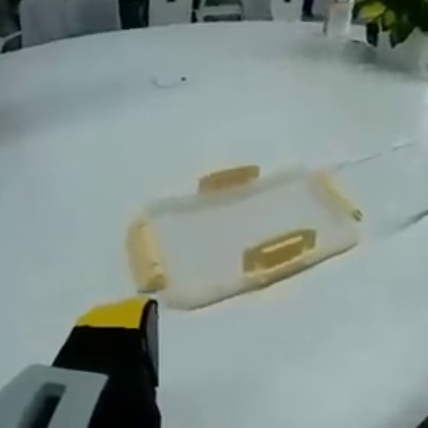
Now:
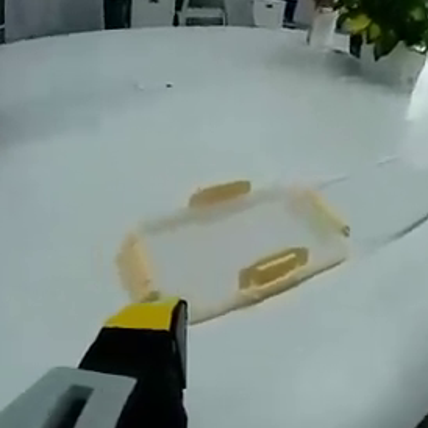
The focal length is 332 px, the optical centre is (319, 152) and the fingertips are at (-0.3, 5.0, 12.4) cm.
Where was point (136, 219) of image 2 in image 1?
[145, 203]
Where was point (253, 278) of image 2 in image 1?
[258, 261]
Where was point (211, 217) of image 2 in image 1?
[220, 202]
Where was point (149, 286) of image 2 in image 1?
[155, 269]
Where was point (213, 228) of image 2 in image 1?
[221, 212]
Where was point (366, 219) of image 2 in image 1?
[380, 203]
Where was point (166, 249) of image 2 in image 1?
[174, 232]
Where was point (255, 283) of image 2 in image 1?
[260, 266]
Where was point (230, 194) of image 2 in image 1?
[239, 179]
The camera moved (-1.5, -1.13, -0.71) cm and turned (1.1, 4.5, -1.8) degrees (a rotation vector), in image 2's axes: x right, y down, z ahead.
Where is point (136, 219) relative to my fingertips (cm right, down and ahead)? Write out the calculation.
Same point in image 1: (145, 203)
Lens distortion: too large to triangulate
Estimated depth ≈ 27.0 cm
Right of the camera ≈ -17.0 cm
Down from the camera ≈ 6.2 cm
Offset = (right, down, depth) − fingertips = (-17.0, 6.2, 27.0) − (-0.3, 5.0, 12.4) = (-16.7, 1.2, 14.6) cm
Between the fingers? no
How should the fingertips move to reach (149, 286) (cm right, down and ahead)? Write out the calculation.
Same point in image 1: (155, 269)
Lens distortion: too large to triangulate
Estimated depth ≈ 20.6 cm
Right of the camera ≈ -12.5 cm
Down from the camera ≈ 9.9 cm
Offset = (right, down, depth) − fingertips = (-12.5, 9.9, 20.6) − (-0.3, 5.0, 12.4) = (-12.2, 4.9, 8.2) cm
Between the fingers? no
